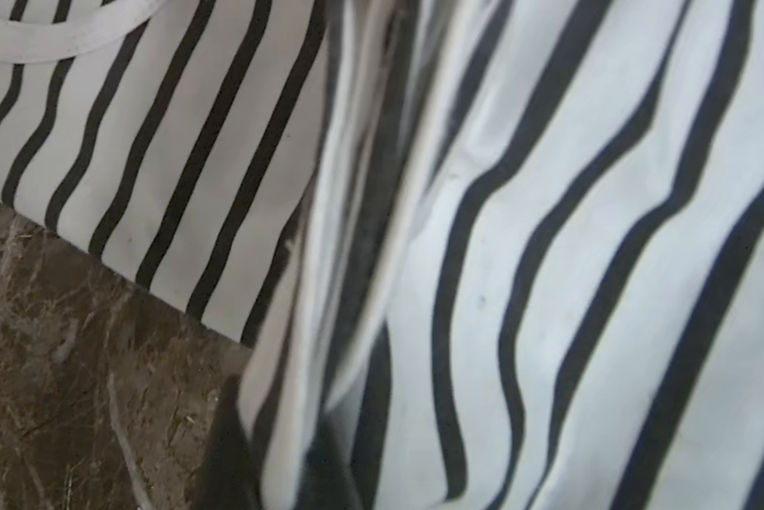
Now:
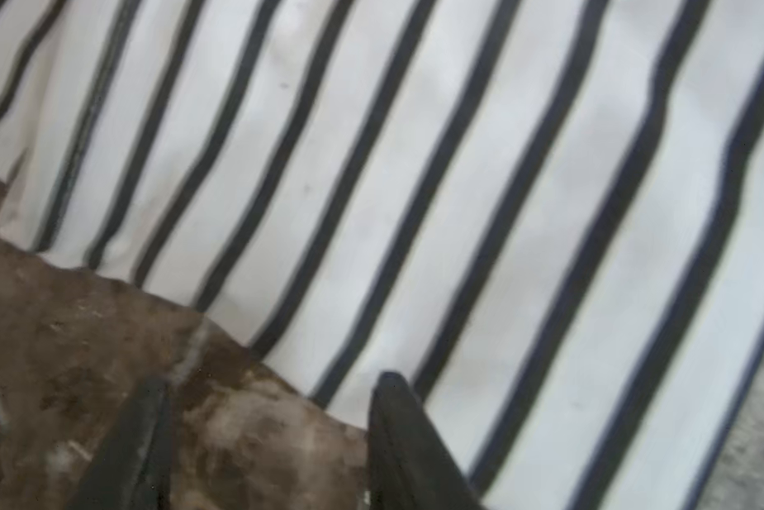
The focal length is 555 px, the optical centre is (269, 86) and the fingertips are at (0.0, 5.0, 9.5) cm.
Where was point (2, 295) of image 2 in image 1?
[136, 389]
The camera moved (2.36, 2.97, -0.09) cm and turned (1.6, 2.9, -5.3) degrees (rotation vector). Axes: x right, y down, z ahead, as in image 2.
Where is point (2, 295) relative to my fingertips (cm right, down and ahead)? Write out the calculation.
Match in image 1: (136, 389)
Lens distortion: small
Without the rotation = (136, 389) rotated by (-1.6, -2.9, 5.3) degrees = (74, 399)
Parallax in y = 399 - 295 = 104 px
Pixels from centre = 399 - 86 = 313 px
Depth = (focal length × move down - pixels from centre × move ahead) / parallax = (555 × 2.97 - 313 × (-0.09)) / 104 = (1648.35 - (-28.17)) / 104 = 1676.52 / 104 = 16.1 cm
Right of the camera ≈ -7.8 cm
Down from the camera ≈ 5.7 cm
From the fingertips = (right, down, depth) - fingertips = (-7.8, 5.7, 16.1) - (0.0, 5.0, 9.5) = (-7.8, 0.7, 6.6) cm
Is that point where the fingertips would close? no
